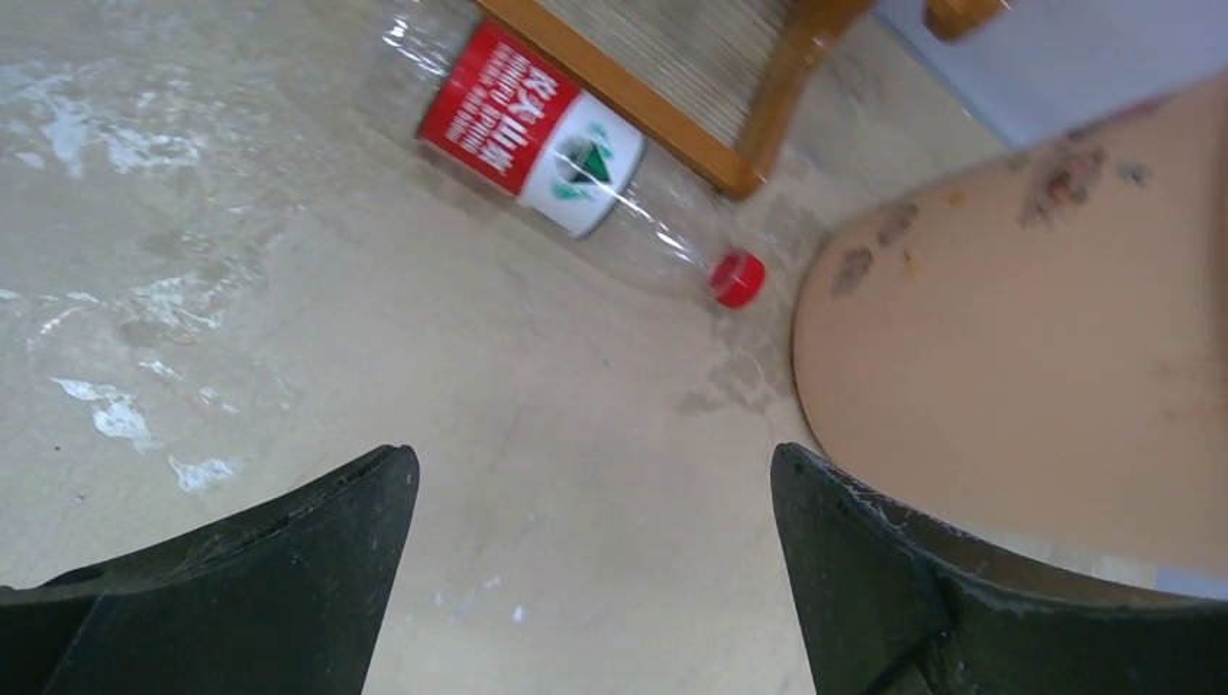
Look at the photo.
**Question:** Tell me the coordinates of the bottle in the camera's frame of reference, where the axes are x right, y down, z forward, in mm.
**Answer:** (-65, -108, 259)

**Question:** What is the camera-relative position of the label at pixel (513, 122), in mm, with the axes x right, y down, z forward?
**Answer:** (-47, -99, 267)

